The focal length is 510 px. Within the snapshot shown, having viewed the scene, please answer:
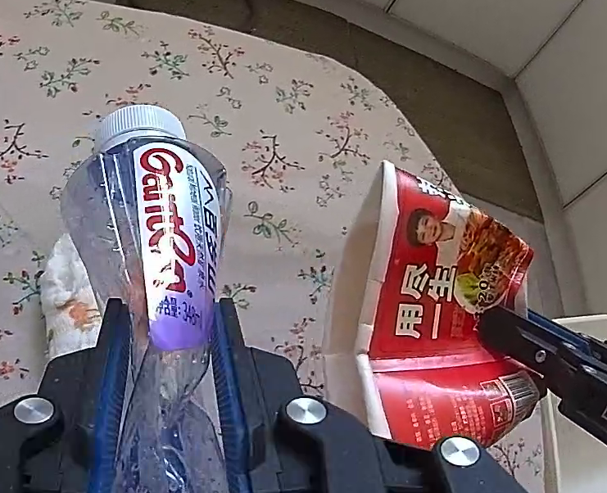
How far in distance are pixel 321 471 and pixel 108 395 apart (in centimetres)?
4.0

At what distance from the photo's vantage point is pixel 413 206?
221 mm

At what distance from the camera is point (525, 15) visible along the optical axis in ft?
3.290

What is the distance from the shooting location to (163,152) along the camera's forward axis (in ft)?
0.445

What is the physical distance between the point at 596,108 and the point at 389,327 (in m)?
0.968

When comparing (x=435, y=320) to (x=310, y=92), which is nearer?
(x=435, y=320)

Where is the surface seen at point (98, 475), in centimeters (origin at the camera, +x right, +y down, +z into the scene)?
(-3.0, 3.7, 6.9)

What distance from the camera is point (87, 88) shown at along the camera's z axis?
34.7 cm

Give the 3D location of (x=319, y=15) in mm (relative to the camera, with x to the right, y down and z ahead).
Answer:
(54, -493, 1024)

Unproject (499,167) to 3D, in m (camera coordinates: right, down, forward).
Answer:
(0.450, -0.162, 1.076)

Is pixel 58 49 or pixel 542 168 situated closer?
pixel 58 49

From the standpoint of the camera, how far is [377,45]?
3.496 ft

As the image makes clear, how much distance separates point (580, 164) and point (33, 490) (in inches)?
43.67

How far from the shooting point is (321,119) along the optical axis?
0.453 metres

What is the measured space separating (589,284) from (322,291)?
0.755 m

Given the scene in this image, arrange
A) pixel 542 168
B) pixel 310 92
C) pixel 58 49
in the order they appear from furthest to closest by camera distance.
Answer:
pixel 542 168 → pixel 310 92 → pixel 58 49

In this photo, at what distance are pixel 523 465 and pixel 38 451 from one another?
17.36 inches

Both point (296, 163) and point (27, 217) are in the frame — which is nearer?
point (27, 217)

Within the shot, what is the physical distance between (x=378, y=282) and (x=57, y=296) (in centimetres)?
17.2

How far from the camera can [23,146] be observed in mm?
305

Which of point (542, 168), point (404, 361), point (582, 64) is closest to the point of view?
point (404, 361)

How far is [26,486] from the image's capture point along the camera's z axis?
0.203ft

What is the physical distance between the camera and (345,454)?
7.6 centimetres
